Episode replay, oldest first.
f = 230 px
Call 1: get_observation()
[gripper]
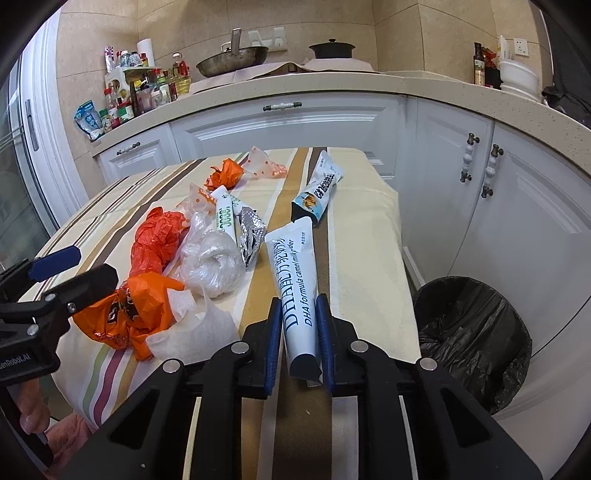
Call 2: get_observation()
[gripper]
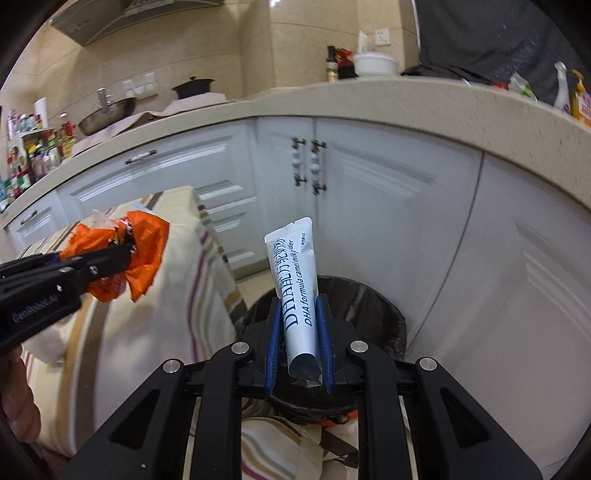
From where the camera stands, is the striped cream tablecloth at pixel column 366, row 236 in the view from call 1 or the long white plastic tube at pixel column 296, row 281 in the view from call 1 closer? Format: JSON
{"result": "long white plastic tube"}
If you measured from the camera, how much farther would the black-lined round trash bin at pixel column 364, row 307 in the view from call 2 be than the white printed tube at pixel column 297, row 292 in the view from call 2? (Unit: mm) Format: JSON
{"result_mm": 290}
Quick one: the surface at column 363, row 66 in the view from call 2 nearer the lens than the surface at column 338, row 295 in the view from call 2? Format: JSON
{"result": false}
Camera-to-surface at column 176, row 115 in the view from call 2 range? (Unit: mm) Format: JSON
{"result_mm": 553}
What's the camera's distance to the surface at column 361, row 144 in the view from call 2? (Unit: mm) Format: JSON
{"result_mm": 321}
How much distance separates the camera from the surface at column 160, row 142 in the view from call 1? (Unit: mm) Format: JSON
{"result_mm": 623}
